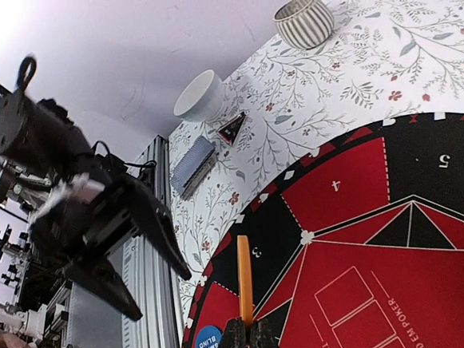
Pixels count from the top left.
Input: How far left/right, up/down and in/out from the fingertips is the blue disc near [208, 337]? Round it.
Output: 4 cm left, 19 cm down, 12 cm forward
